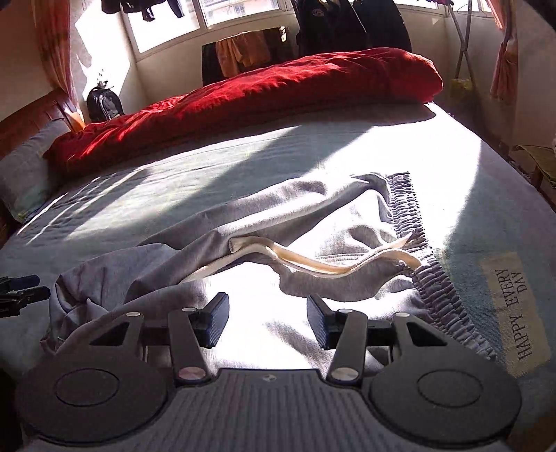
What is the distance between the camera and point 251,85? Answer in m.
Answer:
0.737 meters
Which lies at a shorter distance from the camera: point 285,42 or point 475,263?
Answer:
Point 475,263
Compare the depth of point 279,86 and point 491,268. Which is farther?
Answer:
Point 279,86
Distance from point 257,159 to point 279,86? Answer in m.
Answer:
0.327 meters
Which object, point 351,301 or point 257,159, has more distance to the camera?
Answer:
Point 257,159
